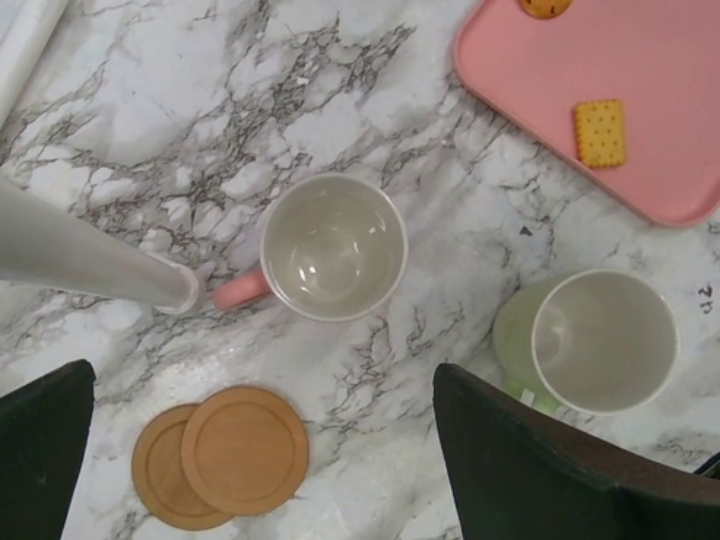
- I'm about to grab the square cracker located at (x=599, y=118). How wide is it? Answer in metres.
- 0.034 m wide.
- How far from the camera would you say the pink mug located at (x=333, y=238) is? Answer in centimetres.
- 40.5 cm, roughly.
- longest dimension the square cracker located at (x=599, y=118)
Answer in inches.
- Probably 1.9 in.
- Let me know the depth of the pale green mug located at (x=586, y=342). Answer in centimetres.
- Somewhere near 38.5 cm.
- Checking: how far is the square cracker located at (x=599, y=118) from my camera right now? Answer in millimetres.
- It's 404 mm away.
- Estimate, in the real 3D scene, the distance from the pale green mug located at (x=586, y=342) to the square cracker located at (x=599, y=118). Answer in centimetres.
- Roughly 16.0 cm in a straight line.
